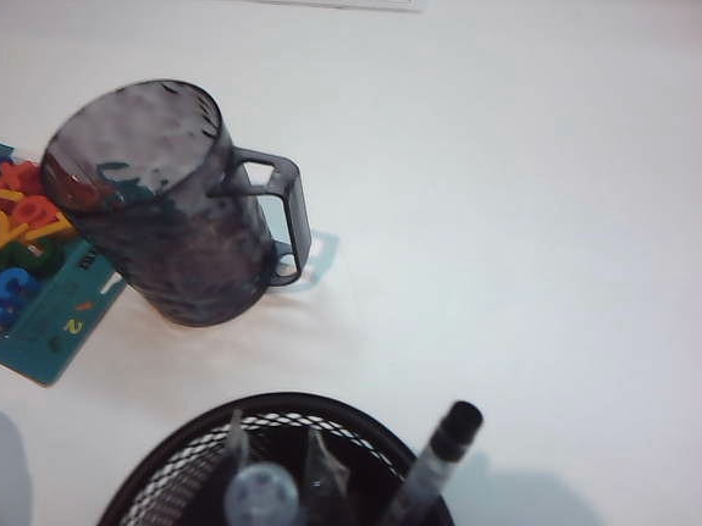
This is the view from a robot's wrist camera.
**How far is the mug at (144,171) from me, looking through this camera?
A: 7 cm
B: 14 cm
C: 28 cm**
C: 28 cm

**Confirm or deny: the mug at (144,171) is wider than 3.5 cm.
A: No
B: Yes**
B: Yes

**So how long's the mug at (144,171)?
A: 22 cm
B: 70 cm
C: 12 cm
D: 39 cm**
C: 12 cm

